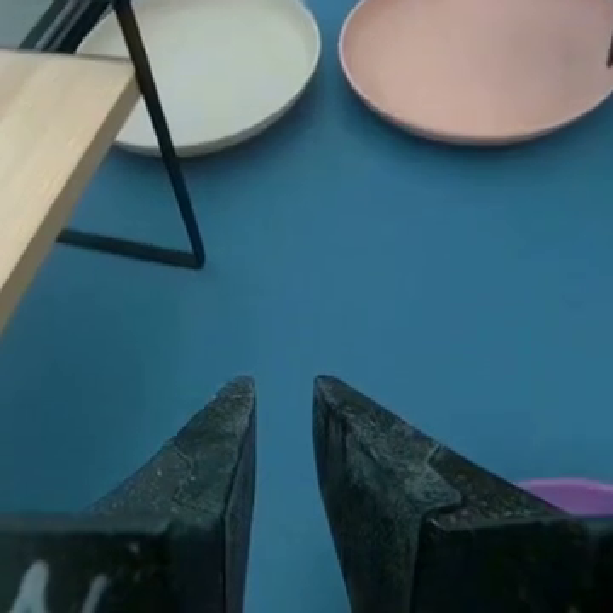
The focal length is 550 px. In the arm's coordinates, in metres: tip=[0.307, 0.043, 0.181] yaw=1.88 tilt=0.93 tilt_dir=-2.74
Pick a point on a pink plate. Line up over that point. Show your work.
Pink plate: at (482, 70)
Going straight down, the gripper lands at: (307, 561)
Error right in the picture ≈ 0.154 m
Error up in the picture ≈ 0.328 m
Picture right, in the arm's axes = (cos(yaw), sin(yaw)) = (cos(1.88), sin(1.88)) = (-0.304, 0.953)
Picture up, in the arm's axes = (-sin(yaw), cos(yaw)) = (-0.953, -0.304)
Move = error right × picture right + error up × picture up = 0.154 × (-0.304, 0.953) + 0.328 × (-0.953, -0.304) = (-0.359, 0.047) m
Goal = tip + move = (0.307, 0.043) + (-0.359, 0.047) = (-0.052, 0.090) m
Distance to move = √((-0.359)² + 0.047²) = 0.362 m
Lined up already (within 0.02 m)? 0.362 ≥ 0.02, so no
